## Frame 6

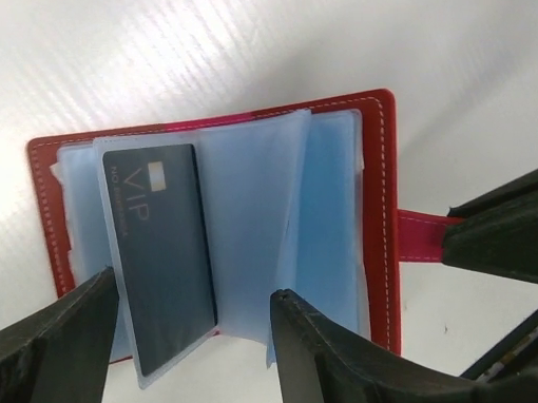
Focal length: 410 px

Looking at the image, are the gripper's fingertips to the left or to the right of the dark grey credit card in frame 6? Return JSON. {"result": "right"}
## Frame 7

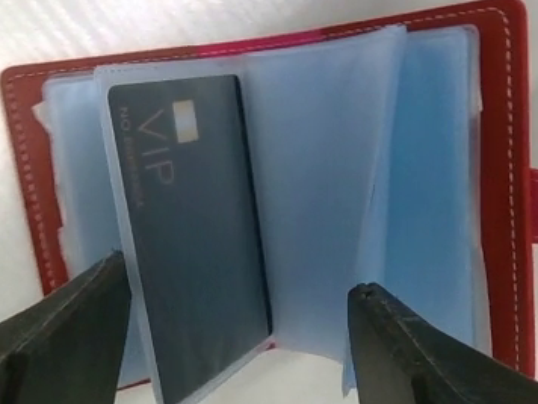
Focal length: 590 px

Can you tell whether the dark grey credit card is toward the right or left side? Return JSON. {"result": "left"}
